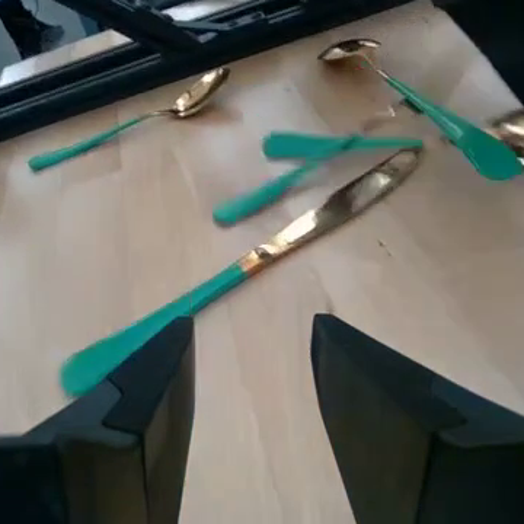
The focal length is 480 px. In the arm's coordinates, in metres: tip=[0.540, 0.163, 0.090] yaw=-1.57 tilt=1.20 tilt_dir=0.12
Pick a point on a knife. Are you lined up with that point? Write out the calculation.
Knife: at (242, 270)
Spot straight below the gripper: (311, 484)
Offset right in the image ≈ -0.018 m
Offset up in the image ≈ 0.103 m
Image right, in the arm's axes = (cos(yaw), sin(yaw)) = (cos(-1.57), sin(-1.57)) = (0.001, -1.000)
Image up, in the arm's axes = (-sin(yaw), cos(yaw)) = (1.000, 0.001)
Move = offset right * image right + offset up * image up = -0.018 * (0.001, -1.000) + 0.103 * (1.000, 0.001) = (0.103, 0.018) m
New position = tip + move = (0.540, 0.163) + (0.103, 0.018) = (0.643, 0.181) m
Distance to move = sqrt(0.103^2 + 0.018^2) = 0.105 m
Lined up (within 0.02 m)? 0.105 >= 0.02, so no
